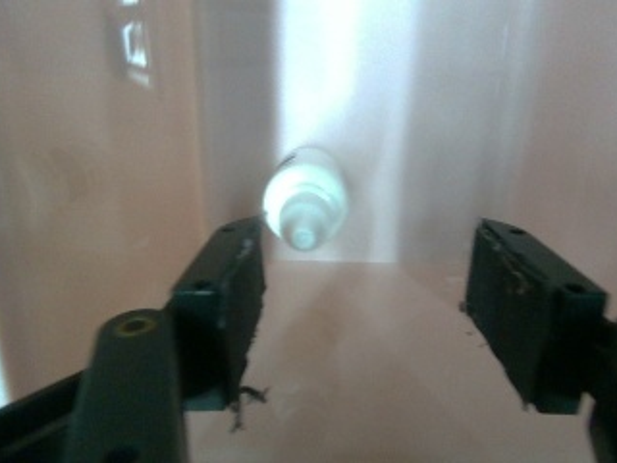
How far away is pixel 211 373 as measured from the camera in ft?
0.25

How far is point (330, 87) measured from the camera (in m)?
0.18

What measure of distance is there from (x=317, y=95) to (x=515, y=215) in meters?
0.11

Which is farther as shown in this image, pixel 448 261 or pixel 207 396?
pixel 448 261

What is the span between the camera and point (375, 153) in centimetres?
18.6

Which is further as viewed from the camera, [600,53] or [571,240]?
[571,240]

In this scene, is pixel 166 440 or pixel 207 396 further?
pixel 207 396

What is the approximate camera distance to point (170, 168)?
7.24 inches

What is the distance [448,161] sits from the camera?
0.18 meters

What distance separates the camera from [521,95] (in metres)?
0.17

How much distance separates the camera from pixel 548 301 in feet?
0.23

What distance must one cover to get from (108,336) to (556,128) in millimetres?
185

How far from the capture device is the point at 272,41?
0.566 feet

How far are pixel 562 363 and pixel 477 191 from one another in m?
0.13

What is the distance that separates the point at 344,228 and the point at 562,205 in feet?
0.32

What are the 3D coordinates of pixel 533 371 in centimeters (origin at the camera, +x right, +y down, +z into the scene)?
(4.1, 2.5, 7.4)

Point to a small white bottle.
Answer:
(303, 199)

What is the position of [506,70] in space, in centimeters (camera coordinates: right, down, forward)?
(8.3, -6.7, 17.1)
